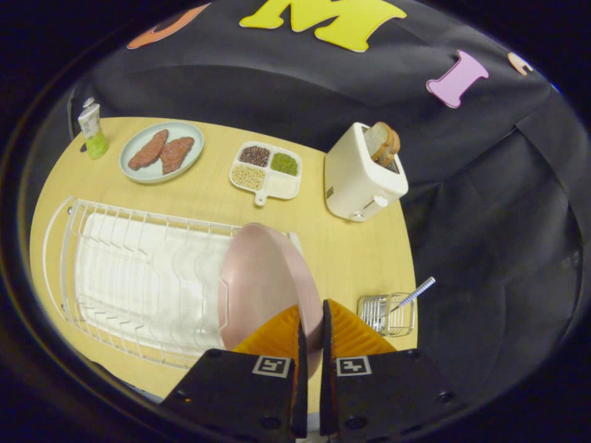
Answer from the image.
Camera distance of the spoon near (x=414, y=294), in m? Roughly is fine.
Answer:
Roughly 0.29 m from the viewpoint.
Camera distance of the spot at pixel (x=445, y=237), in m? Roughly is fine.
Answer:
Roughly 0.71 m from the viewpoint.
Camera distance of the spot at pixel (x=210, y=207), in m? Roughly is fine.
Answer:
Roughly 0.37 m from the viewpoint.
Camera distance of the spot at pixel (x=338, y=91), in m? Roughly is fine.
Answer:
Roughly 0.44 m from the viewpoint.
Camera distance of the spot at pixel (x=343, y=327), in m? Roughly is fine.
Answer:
Roughly 0.10 m from the viewpoint.
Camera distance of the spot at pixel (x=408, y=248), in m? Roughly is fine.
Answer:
Roughly 0.51 m from the viewpoint.
